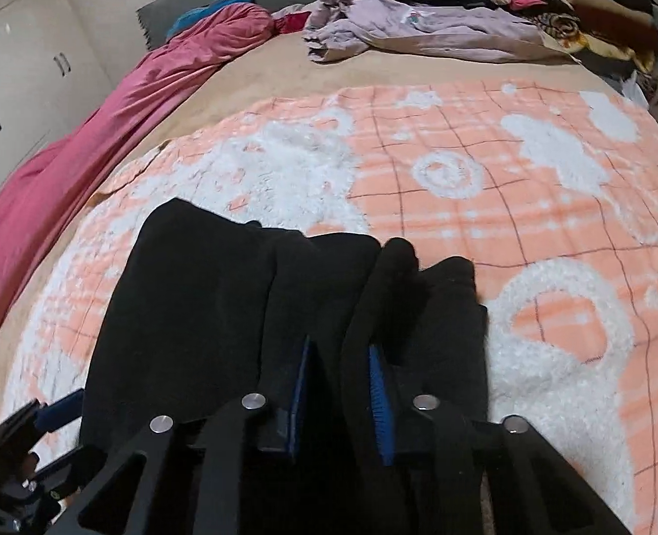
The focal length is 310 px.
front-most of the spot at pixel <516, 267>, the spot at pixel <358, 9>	The spot at pixel <516, 267>
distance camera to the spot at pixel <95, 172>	53.3 cm
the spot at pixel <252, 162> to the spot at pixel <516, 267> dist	27.8 cm
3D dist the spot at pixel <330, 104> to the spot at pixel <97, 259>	36.8 cm
